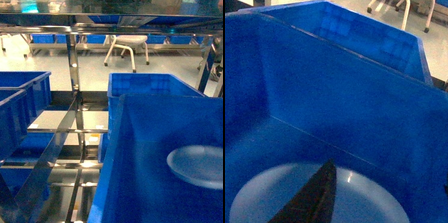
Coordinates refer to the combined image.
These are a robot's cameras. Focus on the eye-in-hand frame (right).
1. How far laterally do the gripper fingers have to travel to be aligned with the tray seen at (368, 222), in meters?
0.012 meters to the left
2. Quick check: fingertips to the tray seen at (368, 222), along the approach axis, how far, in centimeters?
Roughly 12.3 centimeters
